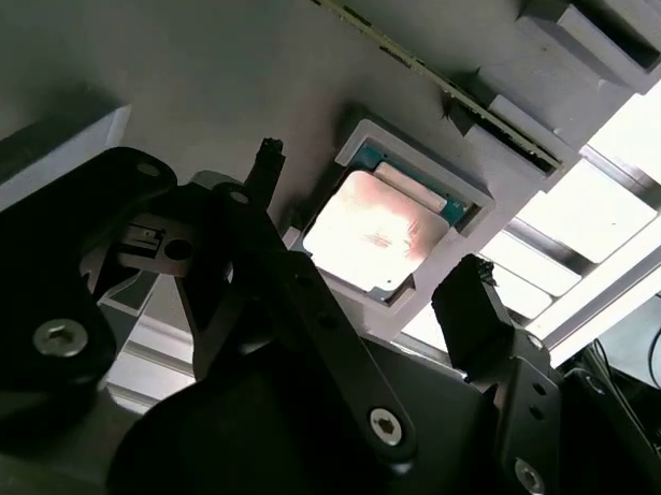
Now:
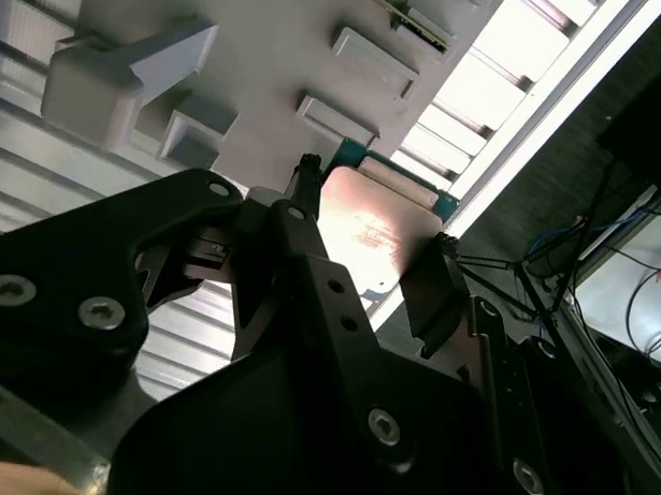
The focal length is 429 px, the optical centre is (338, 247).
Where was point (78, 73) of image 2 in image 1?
out of view
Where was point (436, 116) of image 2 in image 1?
[508, 243]
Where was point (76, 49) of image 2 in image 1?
out of view
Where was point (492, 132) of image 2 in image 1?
[593, 265]
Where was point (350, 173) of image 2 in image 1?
moved
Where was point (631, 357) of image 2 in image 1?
[646, 394]
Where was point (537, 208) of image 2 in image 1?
hidden
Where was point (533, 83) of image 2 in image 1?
out of view
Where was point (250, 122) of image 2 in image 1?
hidden
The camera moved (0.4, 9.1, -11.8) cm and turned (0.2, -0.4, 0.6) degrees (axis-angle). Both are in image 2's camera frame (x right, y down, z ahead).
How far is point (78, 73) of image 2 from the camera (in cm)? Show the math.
Match in image 1: out of view, so can't triangulate
Depth ≈ 14.7 cm
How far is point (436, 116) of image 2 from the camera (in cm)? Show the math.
Match in image 1: (508, 243)
Lens distortion: small
Corrected for the turn = (508, 243) rotated by (-0.2, 0.4, -0.6) degrees = (511, 243)
Parallax in y = 243 − 116 = 127 px
Pixels from centre = 243 − 247 = -4 px
Depth = (focal length × move down − pixels from centre × move ahead) ÷ parallax = (429 × 9.1 − (-4) × (-11.8)) ÷ 127 = (3903.9 − 47.2) ÷ 127 = 3856.7 ÷ 127 = 30.4 cm
